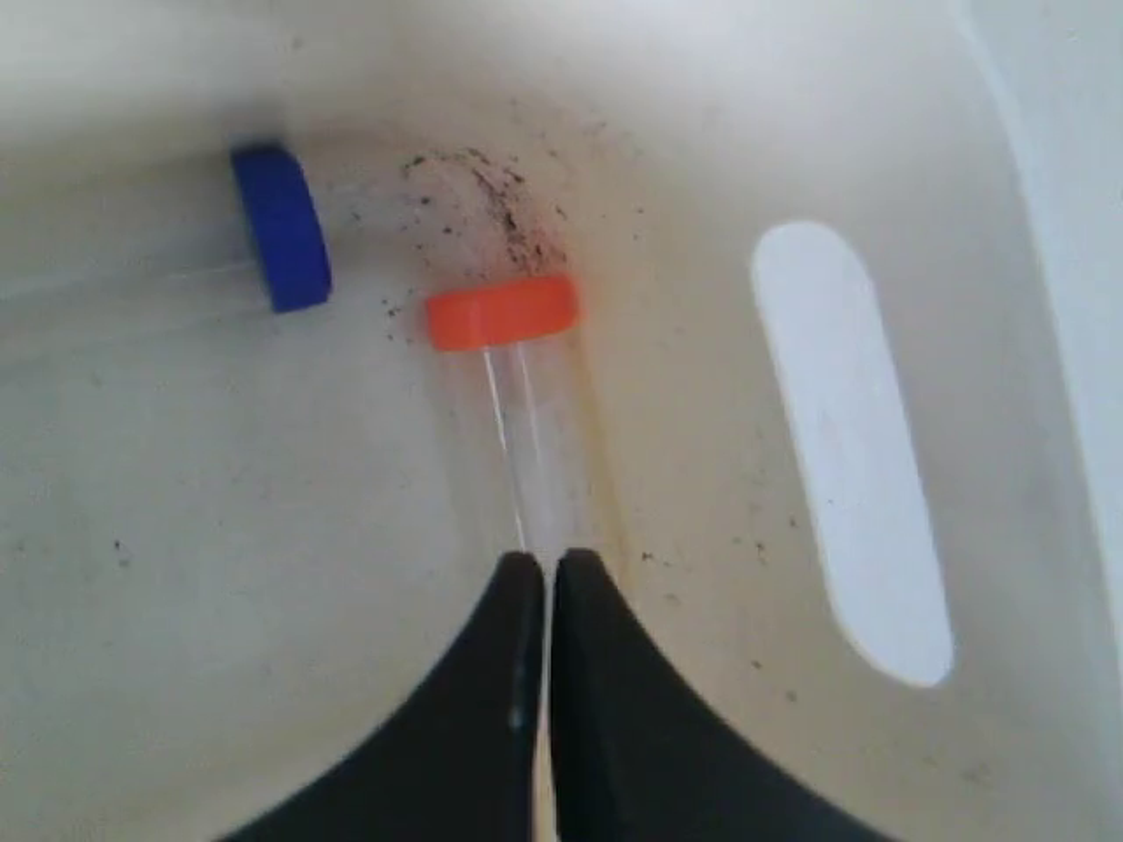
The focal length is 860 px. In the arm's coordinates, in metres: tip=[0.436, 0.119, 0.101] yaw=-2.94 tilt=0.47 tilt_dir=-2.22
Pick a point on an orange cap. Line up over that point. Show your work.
Orange cap: pixel (523, 307)
Spot straight below the gripper: (400, 483)
Offset right in the picture ~ 0.025 m
Offset up in the picture ~ 0.045 m
Picture right, in the arm's axes = (cos(yaw), sin(yaw)) = (cos(-2.94), sin(-2.94)) = (-0.980, -0.200)
Picture up, in the arm's axes = (-sin(yaw), cos(yaw)) = (0.200, -0.980)
Move = offset right * picture right + offset up * picture up = 0.025 * (-0.980, -0.200) + 0.045 * (0.200, -0.980) = (-0.016, -0.049) m
New position = tip + move = (0.436, 0.119) + (-0.016, -0.049) = (0.420, 0.070) m
Distance to move = sqrt((-0.016)**2 + (-0.049)**2) = 0.052 m
Lined up before the move (within 0.02 m)? 0.052 >= 0.02, so no
